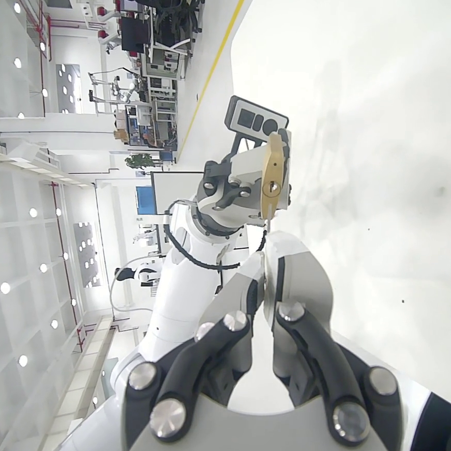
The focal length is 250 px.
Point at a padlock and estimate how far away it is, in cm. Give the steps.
Position in the image: (272, 169)
Endpoints: (269, 220), (276, 132)
Span in the image = √((276 - 269)² + (220 - 132)²) = 88 px
True span ≈ 5.7 cm
Depth = focal length × true span / span in the image = 250 × 5.7 / 88 = 16.2 cm
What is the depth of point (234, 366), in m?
0.089
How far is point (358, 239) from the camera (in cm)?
28.8
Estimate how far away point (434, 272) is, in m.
0.208
